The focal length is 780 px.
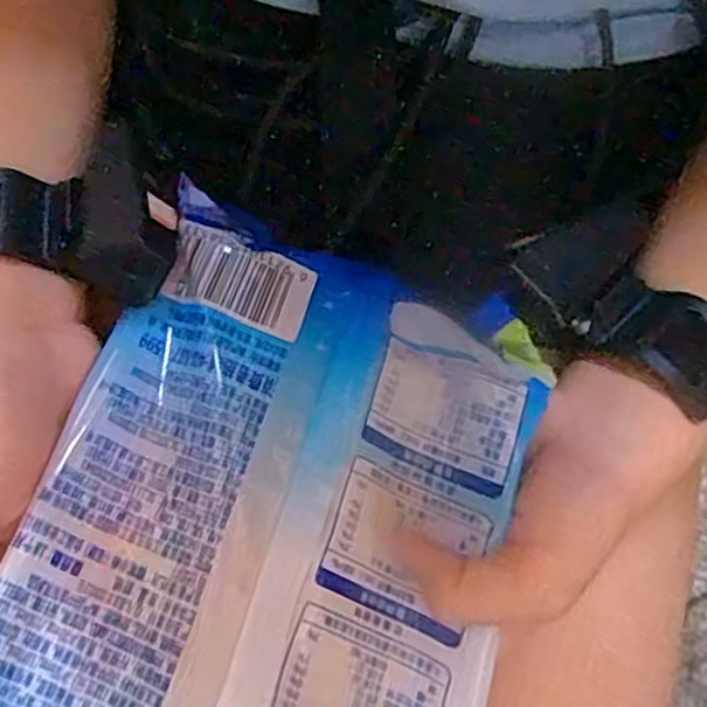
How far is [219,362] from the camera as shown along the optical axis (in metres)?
0.261

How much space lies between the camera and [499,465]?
0.263 metres

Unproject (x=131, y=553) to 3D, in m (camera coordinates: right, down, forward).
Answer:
(-0.069, 0.061, 0.246)

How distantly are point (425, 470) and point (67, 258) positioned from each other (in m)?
0.147

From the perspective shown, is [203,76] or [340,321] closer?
[340,321]

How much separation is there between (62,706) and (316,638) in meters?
0.075

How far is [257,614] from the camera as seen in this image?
0.241 m

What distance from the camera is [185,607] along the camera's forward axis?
0.784 ft

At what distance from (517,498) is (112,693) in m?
0.134

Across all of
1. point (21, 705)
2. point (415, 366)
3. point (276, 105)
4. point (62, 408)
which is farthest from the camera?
point (276, 105)

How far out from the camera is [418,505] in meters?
0.273

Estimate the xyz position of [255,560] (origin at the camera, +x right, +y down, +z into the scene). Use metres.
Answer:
(-0.031, 0.061, 0.244)

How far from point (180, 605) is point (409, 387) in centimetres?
10.3

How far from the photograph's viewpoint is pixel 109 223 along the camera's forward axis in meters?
0.285

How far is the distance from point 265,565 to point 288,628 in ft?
0.063

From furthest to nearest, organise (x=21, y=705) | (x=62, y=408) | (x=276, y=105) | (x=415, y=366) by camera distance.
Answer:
(x=276, y=105)
(x=415, y=366)
(x=62, y=408)
(x=21, y=705)

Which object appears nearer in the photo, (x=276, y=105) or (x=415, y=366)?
(x=415, y=366)

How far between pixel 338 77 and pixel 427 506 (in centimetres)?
18.5

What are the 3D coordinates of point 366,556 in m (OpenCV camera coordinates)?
(0.003, 0.064, 0.262)

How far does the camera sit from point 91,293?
0.276m

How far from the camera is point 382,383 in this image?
0.905ft

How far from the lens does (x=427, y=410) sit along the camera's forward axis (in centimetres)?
28.1

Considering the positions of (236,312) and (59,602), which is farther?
(236,312)
